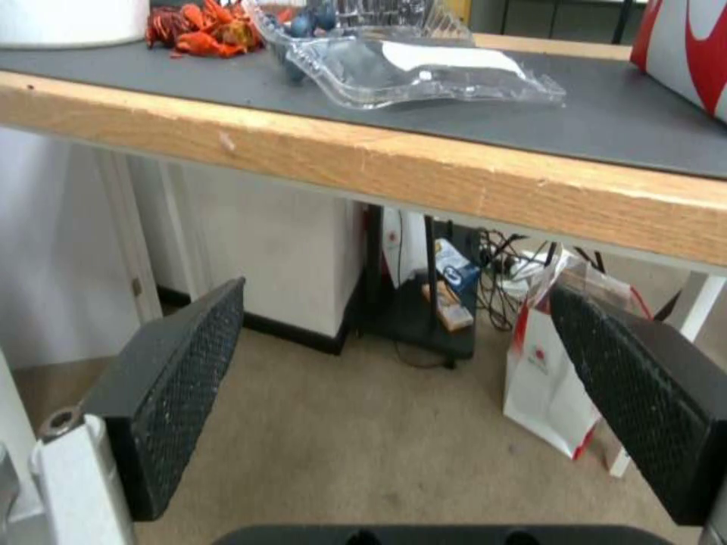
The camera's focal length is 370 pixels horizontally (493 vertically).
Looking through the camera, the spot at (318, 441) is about 100 centimeters away.
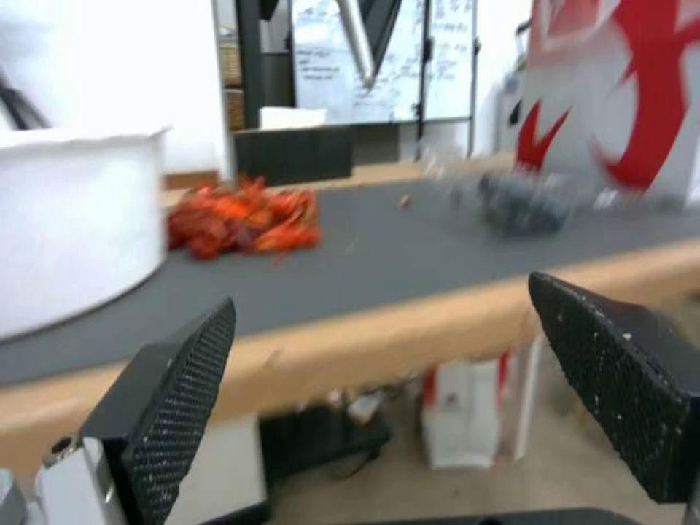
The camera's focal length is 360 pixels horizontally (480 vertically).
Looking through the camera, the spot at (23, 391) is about 18 centimeters away.
